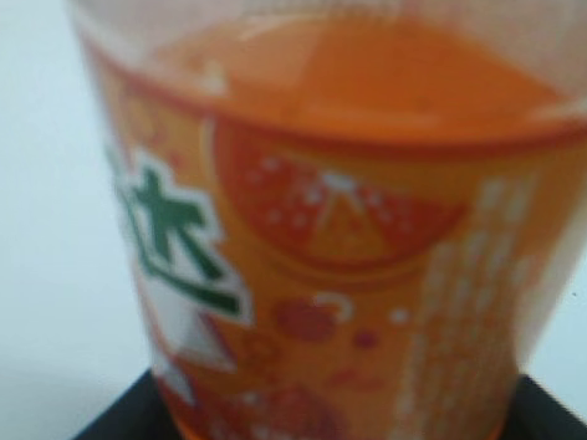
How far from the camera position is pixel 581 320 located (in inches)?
9.49

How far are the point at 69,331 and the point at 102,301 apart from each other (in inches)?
0.66

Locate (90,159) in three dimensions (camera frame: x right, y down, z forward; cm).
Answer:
(-9.6, -2.9, 29.6)

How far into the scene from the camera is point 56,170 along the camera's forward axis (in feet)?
0.945

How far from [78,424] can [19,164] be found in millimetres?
137

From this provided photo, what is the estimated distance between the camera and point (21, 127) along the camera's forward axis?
12.09 inches

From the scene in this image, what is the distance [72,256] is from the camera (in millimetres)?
253

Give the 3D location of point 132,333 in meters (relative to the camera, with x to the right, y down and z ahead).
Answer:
(-0.060, 0.042, 0.231)

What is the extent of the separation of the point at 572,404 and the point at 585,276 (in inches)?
2.58

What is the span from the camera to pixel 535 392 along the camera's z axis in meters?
0.096

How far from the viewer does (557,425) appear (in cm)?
8.7

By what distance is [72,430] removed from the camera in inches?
7.96

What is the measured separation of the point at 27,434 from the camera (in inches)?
7.89

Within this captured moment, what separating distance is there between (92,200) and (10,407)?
0.328 feet

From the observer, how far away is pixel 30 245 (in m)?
0.255

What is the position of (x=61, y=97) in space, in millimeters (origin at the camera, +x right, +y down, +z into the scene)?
(-121, -64, 328)

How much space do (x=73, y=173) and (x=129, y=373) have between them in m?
0.113
